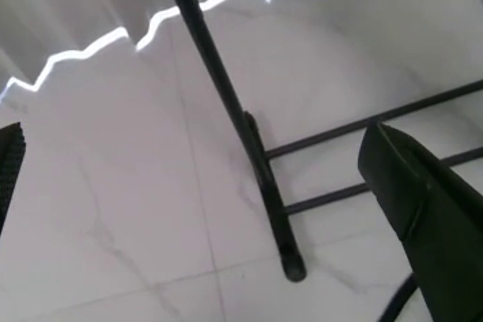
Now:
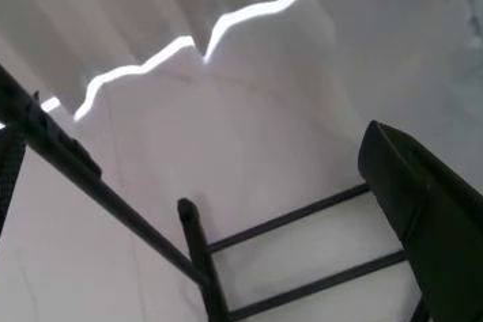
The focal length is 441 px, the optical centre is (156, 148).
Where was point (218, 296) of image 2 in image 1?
[274, 195]
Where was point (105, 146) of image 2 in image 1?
[167, 71]
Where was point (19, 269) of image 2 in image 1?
[81, 174]
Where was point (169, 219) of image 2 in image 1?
[228, 132]
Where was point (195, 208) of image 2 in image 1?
[254, 121]
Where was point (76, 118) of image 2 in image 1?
[139, 48]
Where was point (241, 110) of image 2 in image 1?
[301, 41]
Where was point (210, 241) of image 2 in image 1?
[267, 148]
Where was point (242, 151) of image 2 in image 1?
[302, 75]
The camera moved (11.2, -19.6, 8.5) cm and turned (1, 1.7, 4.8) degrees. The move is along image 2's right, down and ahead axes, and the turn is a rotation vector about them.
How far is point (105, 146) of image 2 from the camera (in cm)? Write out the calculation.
Same point in image 1: (167, 71)
Lens distortion: small
Corrected for the turn = (167, 71) rotated by (-1, -1.7, -4.8) degrees = (148, 79)
Shift in y = 79 - 146 = -67 px
Pixels from centre = 79 - 148 = -69 px
Depth = (focal length * move down - pixels from centre * move ahead) / shift = (441 * (-19.6) - (-69) * 8.5) / (-67) = (-8643.6 - (-586.5)) / (-67) = -8057.1 / (-67) = 120.3 cm
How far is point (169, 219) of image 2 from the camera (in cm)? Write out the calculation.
Same point in image 1: (228, 132)
Lens distortion: small
Corrected for the turn = (228, 132) rotated by (-1, -1.7, -4.8) degrees = (213, 134)
Shift in y = 134 - 219 = -85 px
Pixels from centre = 134 - 148 = -14 px
Depth = (focal length * move down - pixels from centre * move ahead) / shift = (441 * (-19.6) - (-14) * 8.5) / (-85) = (-8643.6 - (-119)) / (-85) = -8524.6 / (-85) = 100.3 cm
